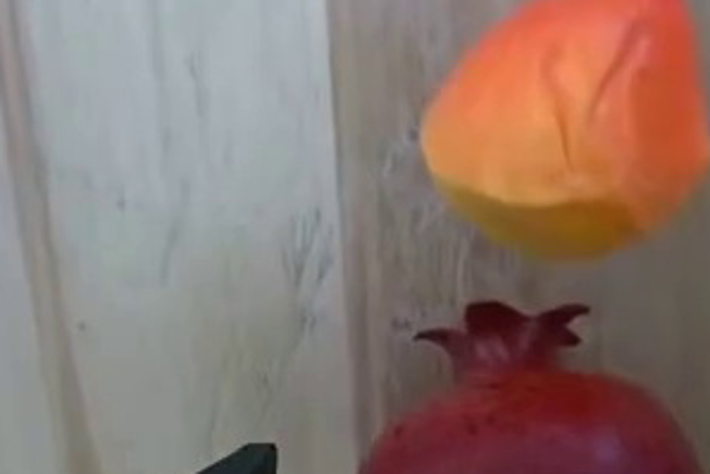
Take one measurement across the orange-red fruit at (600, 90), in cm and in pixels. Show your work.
Real size: about 2.6 cm
Edge pixels: (532, 0), (682, 200)
Apparent size = sqrt((682 - 532)^2 + (200 - 0)^2) = 250 px
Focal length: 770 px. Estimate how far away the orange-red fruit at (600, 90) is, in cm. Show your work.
Distance = focal length * real size / apparent size = 770 * 2.6 / 250 = 8.0 cm
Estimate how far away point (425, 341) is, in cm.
10.9
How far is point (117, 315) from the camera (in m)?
0.112
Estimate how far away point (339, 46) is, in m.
0.099
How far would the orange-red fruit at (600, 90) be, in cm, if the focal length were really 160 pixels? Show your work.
Distance = focal length * real size / apparent size = 160 * 2.6 / 250 = 1.7 cm
